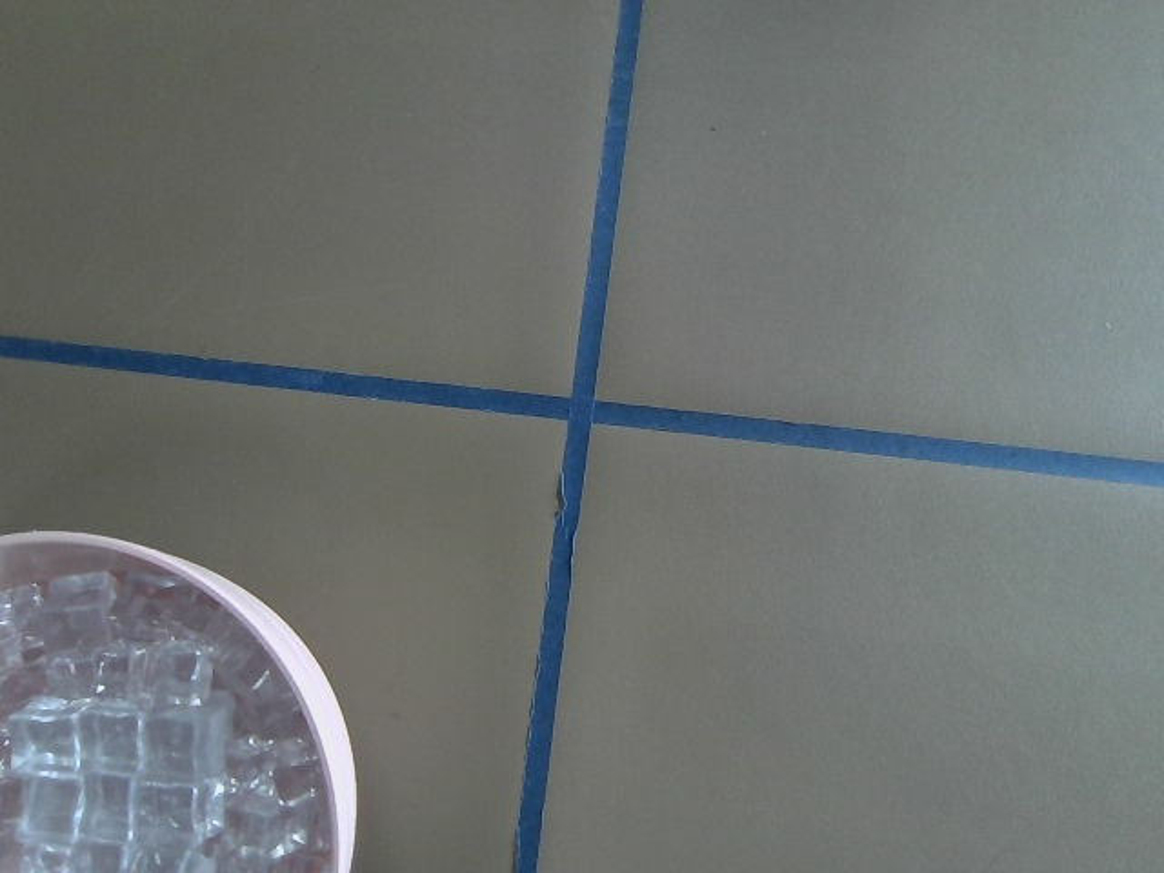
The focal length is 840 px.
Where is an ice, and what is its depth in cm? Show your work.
Location: (42, 728)
Opposite edges: (43, 697), (43, 770)
Size in the image = 770 - 697 = 73 px
True size ≈ 2.6 cm
Distance = focal length · true size / size in the image = 840 · 2.6 / 73 = 29.9 cm
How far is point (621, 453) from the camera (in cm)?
36.9
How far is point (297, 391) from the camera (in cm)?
37.8
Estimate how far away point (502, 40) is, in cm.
38.7
